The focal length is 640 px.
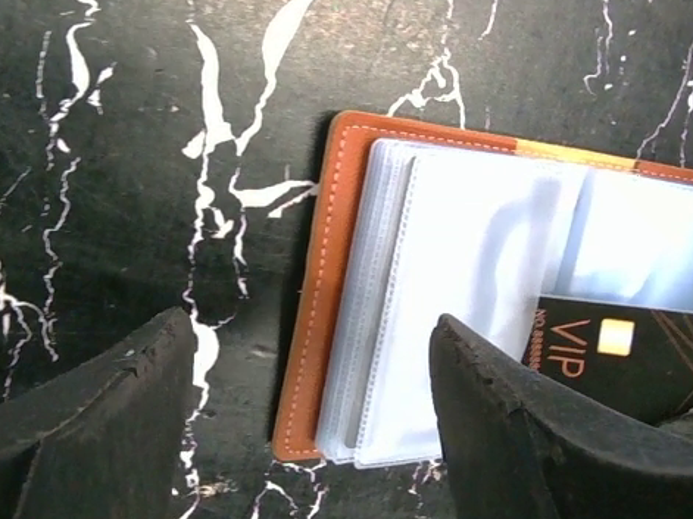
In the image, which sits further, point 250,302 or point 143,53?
point 250,302

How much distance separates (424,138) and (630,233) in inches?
2.91

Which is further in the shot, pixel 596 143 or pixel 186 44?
pixel 596 143

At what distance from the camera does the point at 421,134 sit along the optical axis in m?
0.18

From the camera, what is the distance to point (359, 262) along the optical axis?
0.18 meters

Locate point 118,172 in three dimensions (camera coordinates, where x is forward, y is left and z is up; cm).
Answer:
(15.7, 5.7, 2.2)

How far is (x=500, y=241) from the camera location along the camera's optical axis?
0.605 feet

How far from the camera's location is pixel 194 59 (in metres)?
0.15

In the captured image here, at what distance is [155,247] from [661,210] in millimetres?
152

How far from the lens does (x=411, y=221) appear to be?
173mm

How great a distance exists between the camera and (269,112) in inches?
6.50

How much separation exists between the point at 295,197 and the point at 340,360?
49 mm

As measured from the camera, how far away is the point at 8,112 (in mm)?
145

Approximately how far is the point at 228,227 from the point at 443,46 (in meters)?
0.08

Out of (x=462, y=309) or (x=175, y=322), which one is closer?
(x=175, y=322)

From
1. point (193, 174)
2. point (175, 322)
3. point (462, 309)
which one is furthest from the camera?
point (462, 309)

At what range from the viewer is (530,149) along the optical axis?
190 mm

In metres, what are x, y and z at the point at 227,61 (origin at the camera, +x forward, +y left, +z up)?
(0.158, 0.030, 0.050)

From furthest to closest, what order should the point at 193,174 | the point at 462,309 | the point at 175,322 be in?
the point at 462,309
the point at 193,174
the point at 175,322

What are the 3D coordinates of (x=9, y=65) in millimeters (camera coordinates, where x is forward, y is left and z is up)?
(143, 78, 45)

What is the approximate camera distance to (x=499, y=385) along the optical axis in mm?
99

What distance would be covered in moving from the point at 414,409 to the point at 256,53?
11.0 centimetres

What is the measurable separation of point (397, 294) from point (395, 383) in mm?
27
